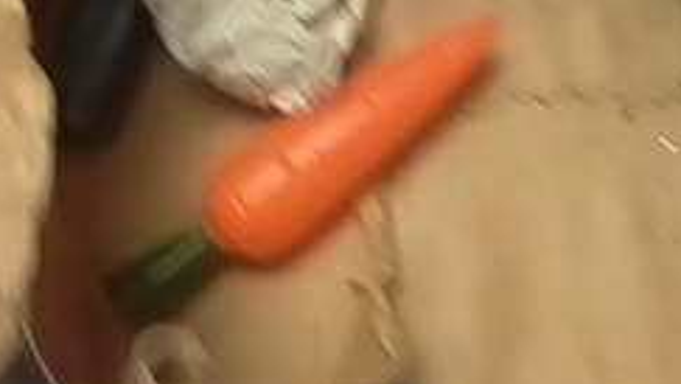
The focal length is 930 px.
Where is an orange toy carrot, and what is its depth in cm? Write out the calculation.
Location: (298, 172)
Edges: (129, 315), (486, 17)
Size in pixels = √((486 − 129)² + (315 − 17)²) = 465 px
True size ≈ 13.3 cm
Distance = focal length × true size ÷ size in pixels = 930 × 13.3 ÷ 465 = 26.6 cm
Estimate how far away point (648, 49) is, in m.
0.278
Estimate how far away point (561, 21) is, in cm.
27.9
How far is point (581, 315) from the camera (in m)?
0.268
